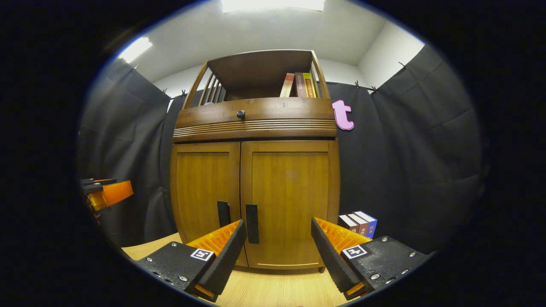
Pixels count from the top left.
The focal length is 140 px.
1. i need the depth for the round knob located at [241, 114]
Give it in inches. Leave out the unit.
15.0
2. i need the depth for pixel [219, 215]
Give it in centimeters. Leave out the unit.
32.8
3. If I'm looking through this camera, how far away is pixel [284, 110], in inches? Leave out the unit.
15.7
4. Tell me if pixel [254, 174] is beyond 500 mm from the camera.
no
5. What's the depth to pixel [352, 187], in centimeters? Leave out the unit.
81.7
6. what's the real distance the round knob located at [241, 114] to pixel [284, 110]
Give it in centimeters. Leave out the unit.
13.4
